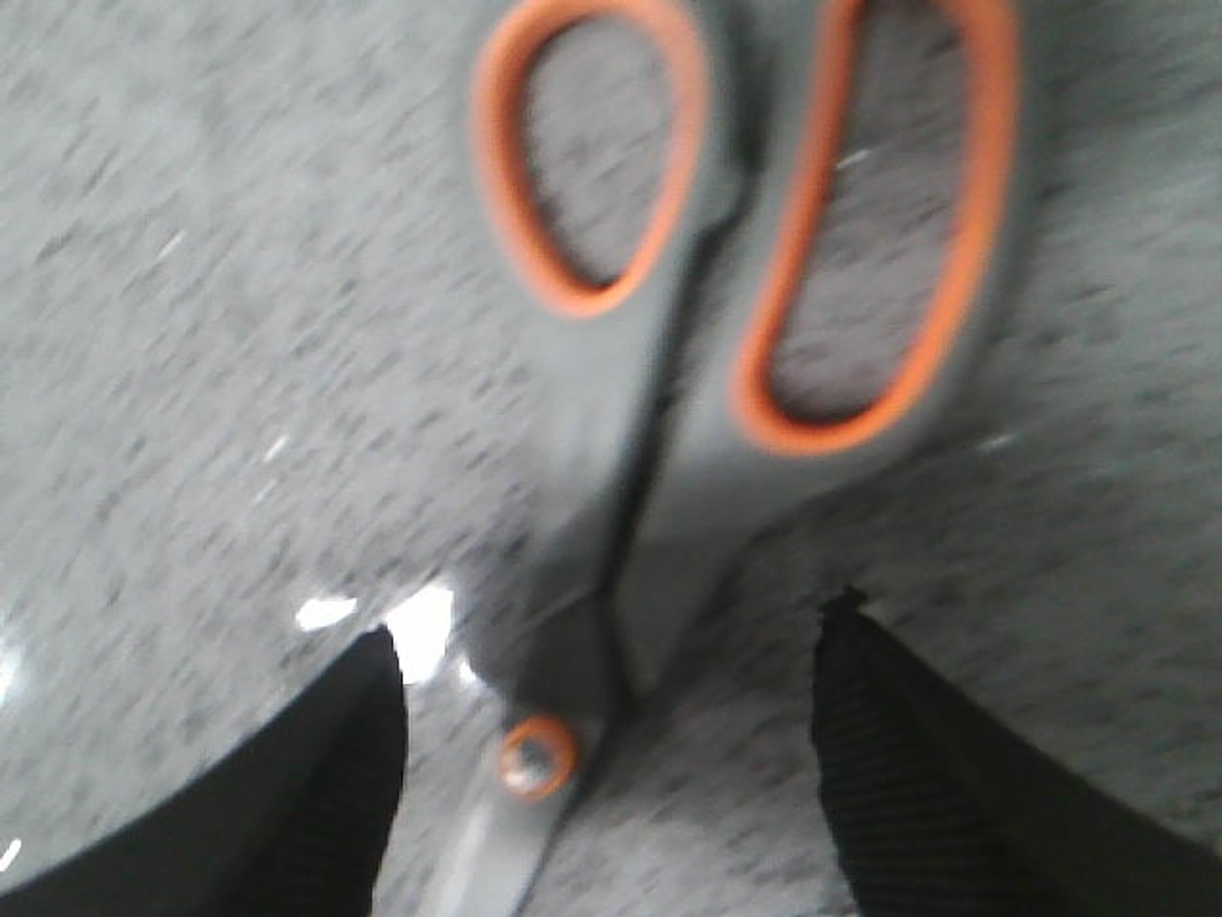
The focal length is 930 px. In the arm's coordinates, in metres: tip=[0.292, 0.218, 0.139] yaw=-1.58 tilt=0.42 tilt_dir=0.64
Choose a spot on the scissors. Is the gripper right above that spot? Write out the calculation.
Scissors: at (652, 505)
Going straight down, the gripper lands at: (663, 645)
Gap right in the image: about 0.000 m
Gap up in the image: about 0.021 m
Image right, in the arm's axes = (cos(yaw), sin(yaw)) = (cos(-1.58), sin(-1.58)) = (-0.009, -1.000)
Image up, in the arm's axes = (-sin(yaw), cos(yaw)) = (1.000, -0.009)
Move = gap right * image right + gap up * image up = 0.000 * (-0.009, -1.000) + 0.021 * (1.000, -0.009) = (0.021, 0.000) m
Target = tip + move = (0.292, 0.218) + (0.021, 0.000) = (0.313, 0.218) m
Length of the move = sqrt(0.021^2 + 0.000^2) = 0.021 m
Lined up (within 0.02 m)? 0.021 >= 0.02, so no
